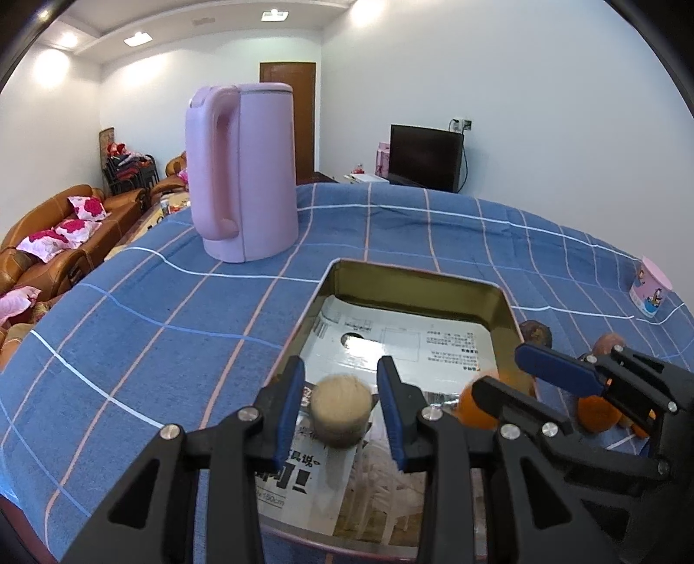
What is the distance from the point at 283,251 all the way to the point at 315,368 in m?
0.194

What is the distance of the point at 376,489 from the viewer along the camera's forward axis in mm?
115

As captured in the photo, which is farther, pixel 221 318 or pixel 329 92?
pixel 329 92

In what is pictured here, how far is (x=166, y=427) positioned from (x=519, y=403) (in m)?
0.134

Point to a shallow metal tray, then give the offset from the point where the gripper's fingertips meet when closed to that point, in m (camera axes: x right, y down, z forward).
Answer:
(505, 304), offset (0.131, -0.029, 0.049)

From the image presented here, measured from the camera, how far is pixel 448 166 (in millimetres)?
1412

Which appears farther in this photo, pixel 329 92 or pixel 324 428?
pixel 329 92

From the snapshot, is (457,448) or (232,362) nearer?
(457,448)

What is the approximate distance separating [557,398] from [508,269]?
8.37 inches

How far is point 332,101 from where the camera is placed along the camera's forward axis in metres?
2.979

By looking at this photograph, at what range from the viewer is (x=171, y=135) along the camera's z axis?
9.062 ft

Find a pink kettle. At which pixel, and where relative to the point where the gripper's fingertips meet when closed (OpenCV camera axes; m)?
[245, 174], offset (-0.101, -0.167, 0.121)

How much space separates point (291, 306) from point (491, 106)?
5.554 feet

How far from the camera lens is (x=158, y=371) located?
0.167 metres

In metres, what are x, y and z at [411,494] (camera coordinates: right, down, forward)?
(0.039, 0.108, 0.112)

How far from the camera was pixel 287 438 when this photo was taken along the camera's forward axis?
7.8cm

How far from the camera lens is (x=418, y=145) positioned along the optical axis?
158.6 cm

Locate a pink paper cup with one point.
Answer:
(651, 289)

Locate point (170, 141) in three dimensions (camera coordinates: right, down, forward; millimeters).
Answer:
(-2483, -2273, 2805)

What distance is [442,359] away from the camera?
193mm
